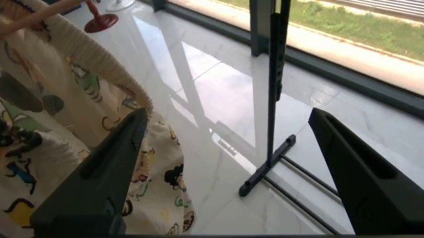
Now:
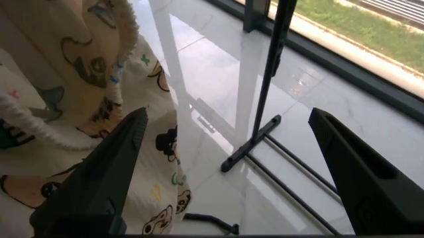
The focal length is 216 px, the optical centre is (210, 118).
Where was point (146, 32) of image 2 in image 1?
[162, 66]
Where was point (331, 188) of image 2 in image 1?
hidden
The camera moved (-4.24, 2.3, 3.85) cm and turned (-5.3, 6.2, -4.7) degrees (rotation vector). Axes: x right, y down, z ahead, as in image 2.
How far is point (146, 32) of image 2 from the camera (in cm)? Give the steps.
Same point in image 1: (162, 66)
Lens distortion: small
Corrected for the turn = (162, 66) rotated by (5.3, -6.2, 4.7) degrees = (141, 37)
Disparity in x = 141 - 146 = -5 px, too small to triangulate
Depth by eye ≈ 130.2 cm
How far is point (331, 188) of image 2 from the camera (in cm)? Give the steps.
Same point in image 1: hidden, so can't triangulate
Depth by eye ≈ 78.0 cm
